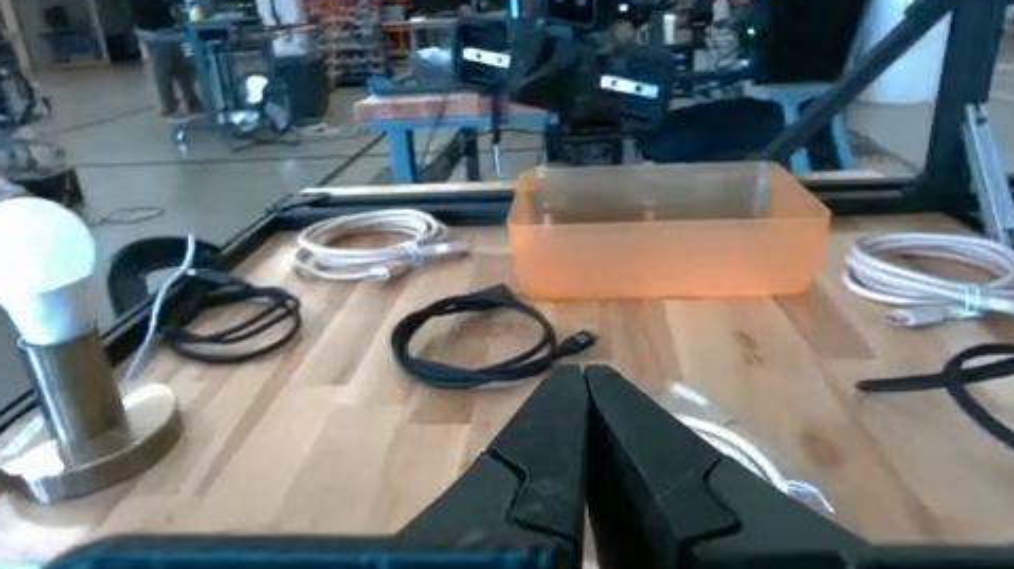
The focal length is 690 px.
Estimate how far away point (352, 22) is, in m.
4.588
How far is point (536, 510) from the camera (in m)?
0.062
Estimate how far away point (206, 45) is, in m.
4.658
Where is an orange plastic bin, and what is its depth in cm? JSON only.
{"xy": [682, 231], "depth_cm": 51.7}
